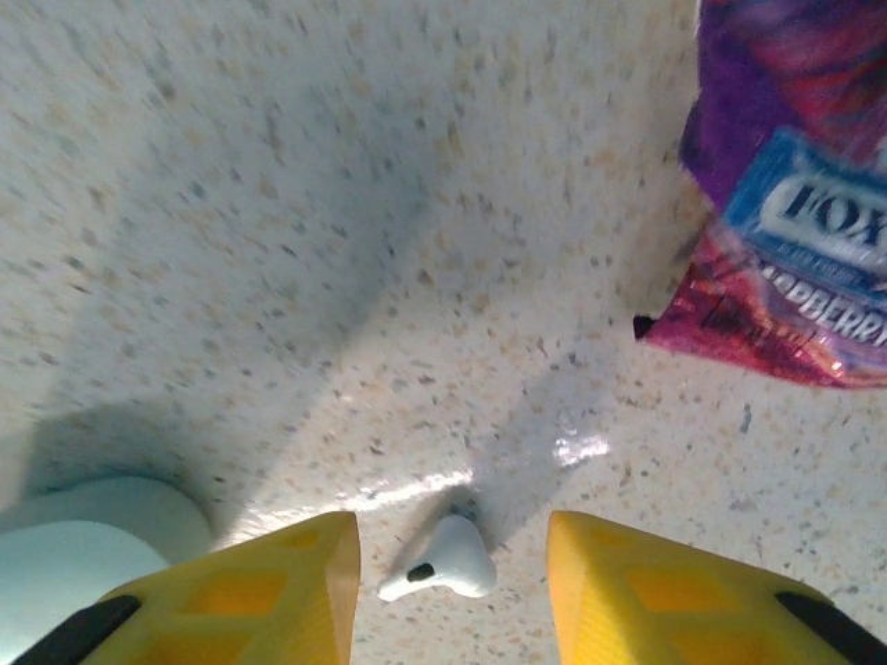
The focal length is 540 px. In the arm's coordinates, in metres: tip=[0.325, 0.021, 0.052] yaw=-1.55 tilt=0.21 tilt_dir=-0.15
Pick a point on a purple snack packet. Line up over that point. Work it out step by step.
Purple snack packet: at (790, 236)
Where the gripper would land: (446, 437)
Offset right in the picture ≈ 0.060 m
Offset up in the picture ≈ 0.050 m
Picture right, in the arm's axes = (cos(yaw), sin(yaw)) = (cos(-1.55), sin(-1.55)) = (0.021, -1.000)
Picture up, in the arm's axes = (-sin(yaw), cos(yaw)) = (1.000, 0.021)
Move = offset right × picture right + offset up × picture up = 0.060 × (0.021, -1.000) + 0.050 × (1.000, 0.021) = (0.051, -0.059) m
Target = tip + move = (0.325, 0.021) + (0.051, -0.059) = (0.376, -0.038) m
Distance to move = √(0.051² + (-0.059)²) = 0.078 m
Lined up before the move (within 0.02 m)? 0.078 ≥ 0.02, so no
